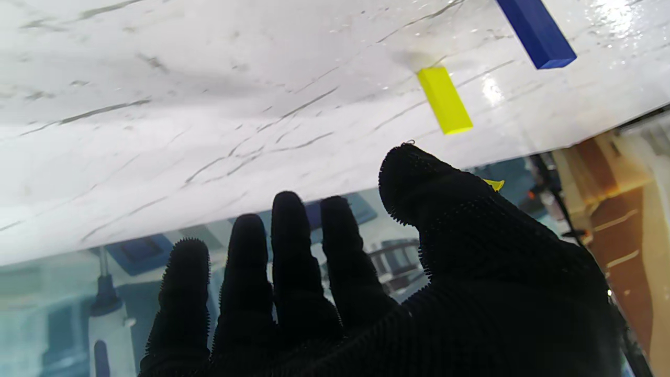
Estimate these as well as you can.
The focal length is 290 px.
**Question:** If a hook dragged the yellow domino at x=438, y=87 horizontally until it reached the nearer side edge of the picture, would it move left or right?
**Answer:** right

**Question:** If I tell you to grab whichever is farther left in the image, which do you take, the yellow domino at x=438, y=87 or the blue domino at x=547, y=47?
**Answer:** the yellow domino

